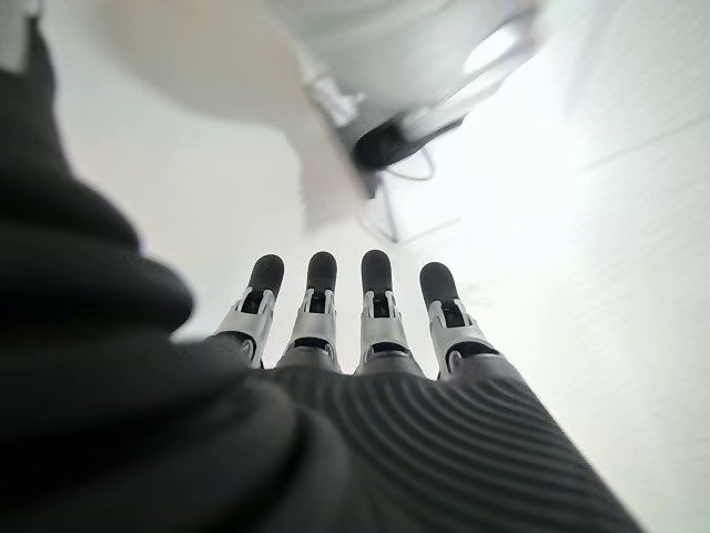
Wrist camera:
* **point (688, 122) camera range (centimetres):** 44
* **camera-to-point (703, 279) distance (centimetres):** 46
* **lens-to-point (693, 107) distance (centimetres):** 43
